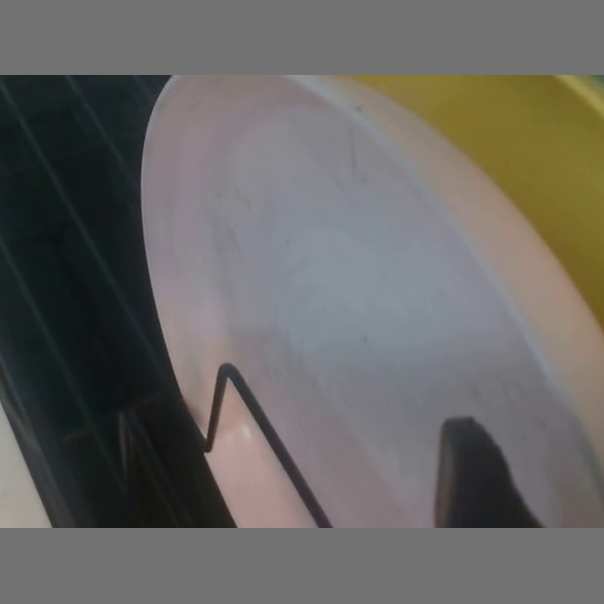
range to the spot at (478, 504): 3.3 inches
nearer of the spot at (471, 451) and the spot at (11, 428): The spot at (471, 451)
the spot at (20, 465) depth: 11.0 inches
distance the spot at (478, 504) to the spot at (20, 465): 9.4 inches
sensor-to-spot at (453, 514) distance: 3.2 inches
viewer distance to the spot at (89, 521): 10.0 inches
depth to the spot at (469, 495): 3.4 inches
